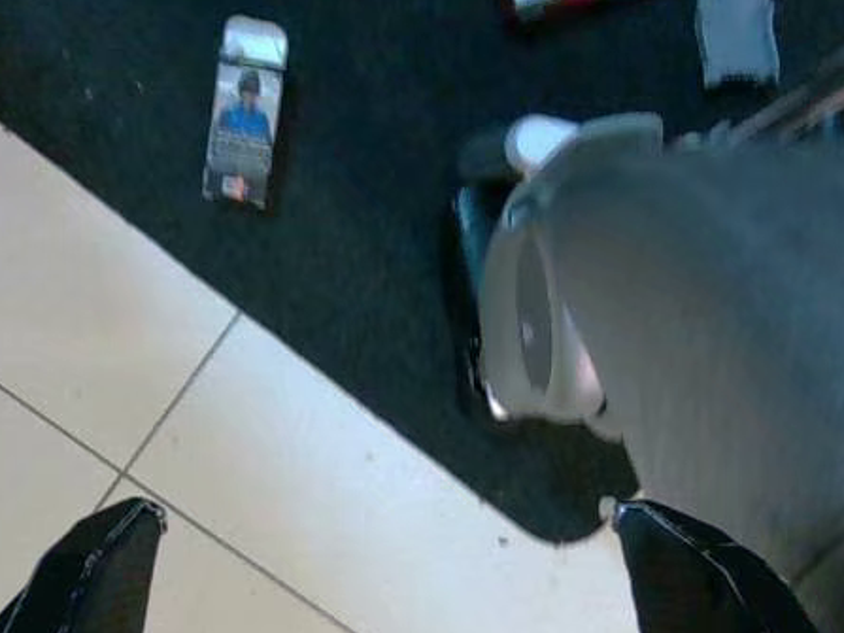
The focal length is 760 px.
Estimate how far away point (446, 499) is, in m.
0.682
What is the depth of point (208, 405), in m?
0.664
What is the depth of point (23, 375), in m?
0.666
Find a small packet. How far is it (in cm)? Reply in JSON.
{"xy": [246, 112], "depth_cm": 56.1}
